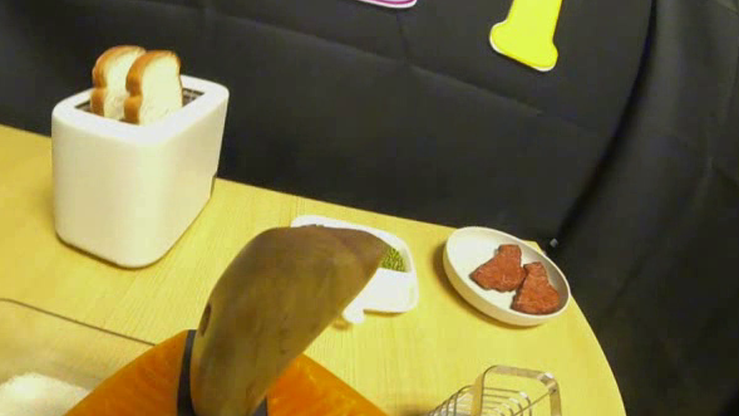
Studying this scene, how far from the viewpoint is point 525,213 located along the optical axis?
87.3 cm

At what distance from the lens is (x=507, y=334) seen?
44.5 centimetres

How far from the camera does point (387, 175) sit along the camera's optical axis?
0.731 meters

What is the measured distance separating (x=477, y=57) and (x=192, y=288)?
1.967 feet

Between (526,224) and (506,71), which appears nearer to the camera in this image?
(506,71)

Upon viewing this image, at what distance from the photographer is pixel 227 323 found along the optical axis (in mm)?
81

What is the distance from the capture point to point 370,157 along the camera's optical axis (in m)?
0.703

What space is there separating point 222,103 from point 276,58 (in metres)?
0.203

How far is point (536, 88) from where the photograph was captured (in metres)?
0.710

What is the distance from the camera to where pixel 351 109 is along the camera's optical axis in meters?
0.644

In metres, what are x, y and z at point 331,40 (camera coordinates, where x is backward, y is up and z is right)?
(-0.571, 0.286, -0.043)

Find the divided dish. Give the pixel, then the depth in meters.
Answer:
[385, 288], 0.443 meters

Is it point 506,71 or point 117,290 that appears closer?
point 117,290

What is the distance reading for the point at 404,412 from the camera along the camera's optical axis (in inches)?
12.15

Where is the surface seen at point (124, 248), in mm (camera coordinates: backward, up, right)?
(-320, -48, -219)

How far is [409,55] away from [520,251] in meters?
0.383

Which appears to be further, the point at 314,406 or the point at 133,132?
the point at 133,132

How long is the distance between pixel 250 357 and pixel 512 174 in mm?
800
